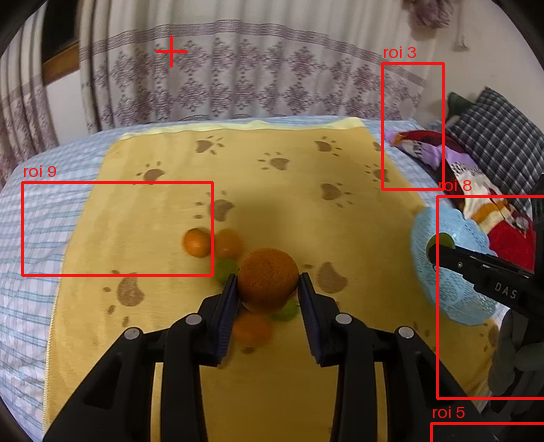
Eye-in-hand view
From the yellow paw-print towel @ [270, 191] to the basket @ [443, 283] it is 328 millimetres.
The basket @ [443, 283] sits 246 millimetres from the camera.
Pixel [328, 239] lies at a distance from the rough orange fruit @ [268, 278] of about 202 millimetres.
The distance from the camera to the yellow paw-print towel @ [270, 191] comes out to 345 millimetres.
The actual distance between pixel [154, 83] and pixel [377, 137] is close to 734 millimetres.
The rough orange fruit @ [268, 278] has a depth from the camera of 106 millimetres.
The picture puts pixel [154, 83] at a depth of 519 millimetres.
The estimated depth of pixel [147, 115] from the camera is 648 millimetres.
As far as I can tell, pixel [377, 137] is 525 millimetres from the camera.
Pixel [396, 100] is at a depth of 887 millimetres.
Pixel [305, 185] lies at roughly 363 millimetres from the camera.
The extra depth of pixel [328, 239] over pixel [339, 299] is 57 millimetres.
